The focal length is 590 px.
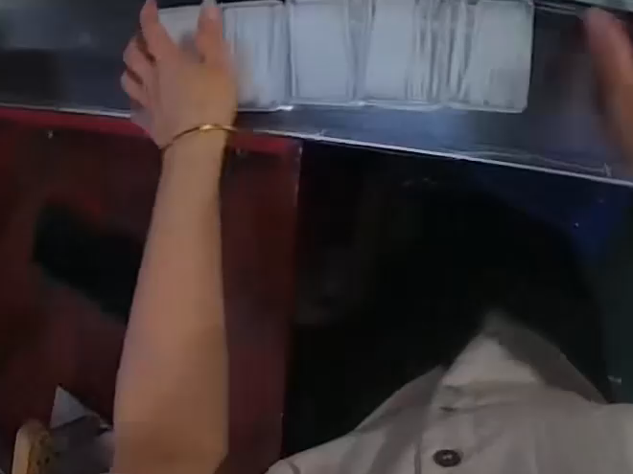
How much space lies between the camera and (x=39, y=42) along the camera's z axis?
50.1cm

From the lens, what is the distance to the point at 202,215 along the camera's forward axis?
1.233 feet

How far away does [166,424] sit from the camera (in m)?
0.334

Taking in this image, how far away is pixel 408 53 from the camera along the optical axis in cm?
39.9

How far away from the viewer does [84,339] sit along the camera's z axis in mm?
619

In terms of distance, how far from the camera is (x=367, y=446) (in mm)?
288

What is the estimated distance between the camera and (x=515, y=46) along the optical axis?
1.236 feet
